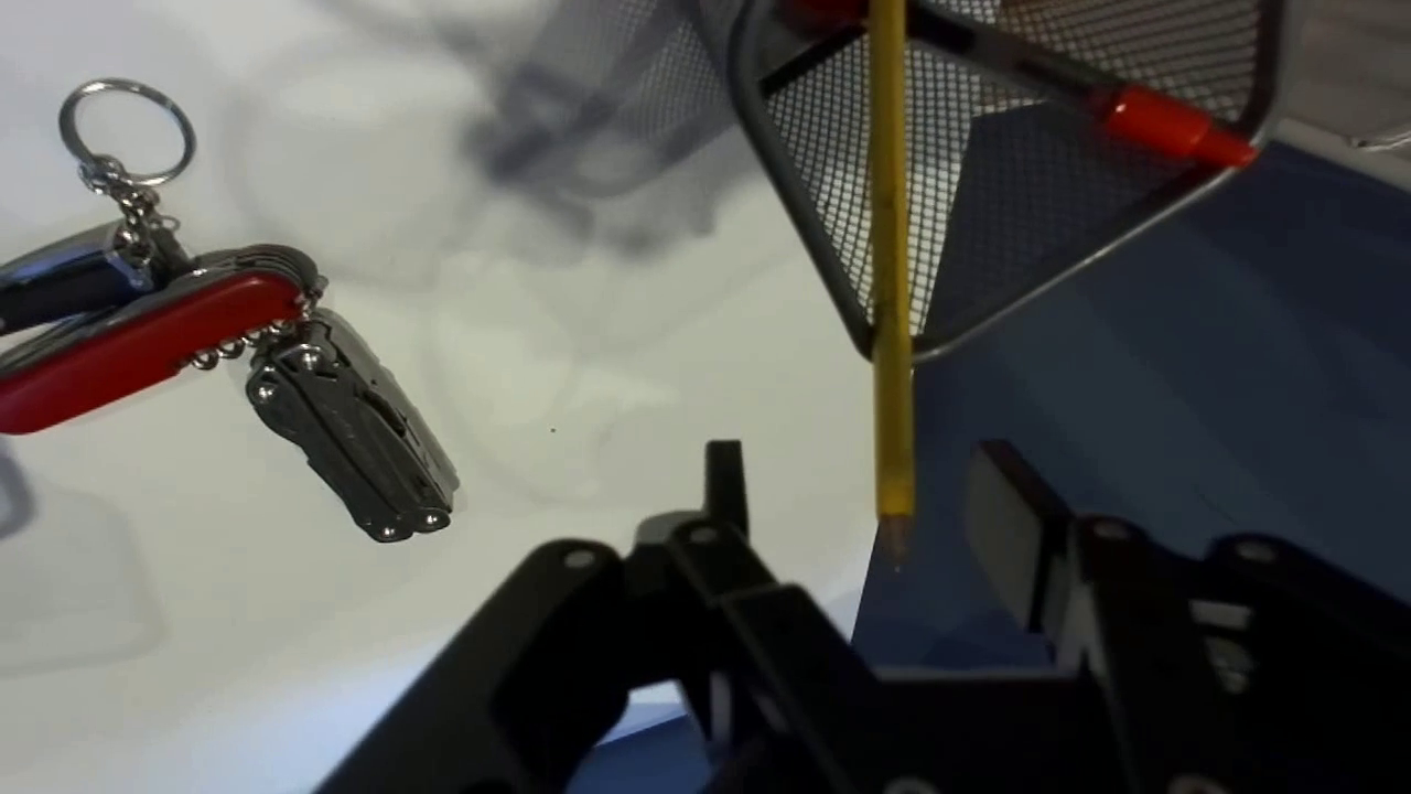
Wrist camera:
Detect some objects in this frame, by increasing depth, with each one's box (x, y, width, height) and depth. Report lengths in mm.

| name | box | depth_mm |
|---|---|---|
| red marker | [1095, 85, 163, 83] | 145 |
| silver key ring | [58, 78, 138, 109] | 193 |
| red pocket knife | [0, 246, 321, 188] | 218 |

